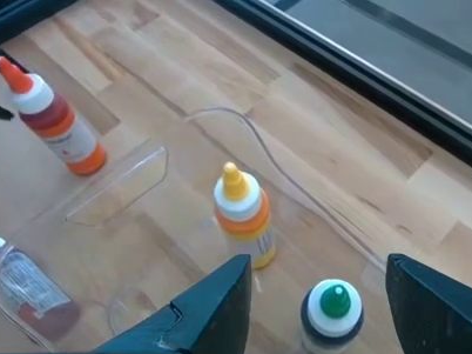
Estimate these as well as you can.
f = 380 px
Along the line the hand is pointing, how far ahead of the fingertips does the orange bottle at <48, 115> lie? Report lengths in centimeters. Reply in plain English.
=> Projected onto the approach axis, the distance from the fingertips to the orange bottle at <48, 115> comes to 19.4 cm.
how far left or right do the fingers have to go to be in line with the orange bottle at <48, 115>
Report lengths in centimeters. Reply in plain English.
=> The arm's lateral step to align the jaws with the orange bottle at <48, 115> is 19.3 cm to the left.
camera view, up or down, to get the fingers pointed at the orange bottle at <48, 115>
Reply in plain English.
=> From the wrist cam's viewpoint, getting the tool on the orange bottle at <48, 115> means going up.
